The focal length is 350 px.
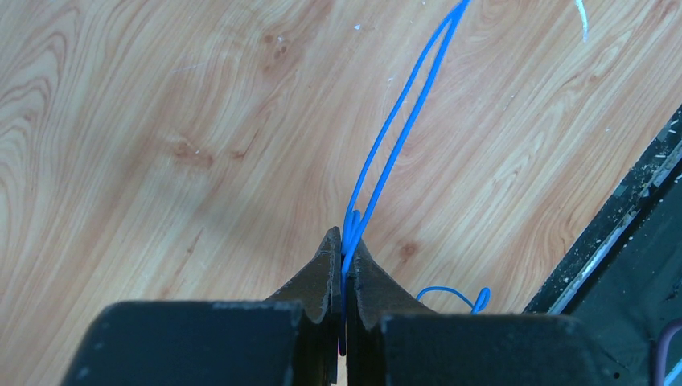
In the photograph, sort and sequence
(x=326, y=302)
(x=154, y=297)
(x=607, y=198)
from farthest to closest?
(x=607, y=198) → (x=154, y=297) → (x=326, y=302)

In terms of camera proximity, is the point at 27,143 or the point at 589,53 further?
the point at 589,53

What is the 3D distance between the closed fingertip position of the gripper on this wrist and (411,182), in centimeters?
11.9

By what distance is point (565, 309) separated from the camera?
0.971ft

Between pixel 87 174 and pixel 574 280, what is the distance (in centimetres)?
38.1

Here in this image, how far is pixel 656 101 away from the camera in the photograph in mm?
264

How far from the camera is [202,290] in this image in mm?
252

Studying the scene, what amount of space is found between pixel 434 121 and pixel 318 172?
0.090 m

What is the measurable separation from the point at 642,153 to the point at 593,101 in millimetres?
63

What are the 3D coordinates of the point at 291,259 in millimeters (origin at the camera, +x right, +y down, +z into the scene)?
(-41, 46, 256)

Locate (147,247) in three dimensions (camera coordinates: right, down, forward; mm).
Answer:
(-140, 36, 242)

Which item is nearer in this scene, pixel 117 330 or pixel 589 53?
pixel 117 330

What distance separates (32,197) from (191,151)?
10.8 centimetres

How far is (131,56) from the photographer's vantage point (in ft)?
0.711

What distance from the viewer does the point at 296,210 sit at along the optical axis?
249 millimetres

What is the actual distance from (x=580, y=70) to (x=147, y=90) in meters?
0.302

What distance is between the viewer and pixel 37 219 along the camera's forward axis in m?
0.229

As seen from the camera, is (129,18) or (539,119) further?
(539,119)

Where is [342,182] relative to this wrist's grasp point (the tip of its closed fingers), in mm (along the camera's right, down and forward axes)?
(-2, -27, 99)

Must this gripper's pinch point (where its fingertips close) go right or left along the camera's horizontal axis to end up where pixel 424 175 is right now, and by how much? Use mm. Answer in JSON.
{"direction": "right", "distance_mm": 58}

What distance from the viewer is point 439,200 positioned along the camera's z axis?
10.23 inches

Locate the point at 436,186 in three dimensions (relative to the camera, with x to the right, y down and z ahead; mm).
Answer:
(66, -7, 257)

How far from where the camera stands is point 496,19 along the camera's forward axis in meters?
0.238

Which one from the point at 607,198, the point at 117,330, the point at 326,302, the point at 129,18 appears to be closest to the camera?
the point at 117,330

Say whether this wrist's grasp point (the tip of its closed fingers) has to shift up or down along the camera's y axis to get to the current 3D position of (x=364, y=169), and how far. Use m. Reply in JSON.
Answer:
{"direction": "up", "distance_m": 0.036}

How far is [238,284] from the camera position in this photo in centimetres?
25.5

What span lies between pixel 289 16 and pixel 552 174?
0.223 metres
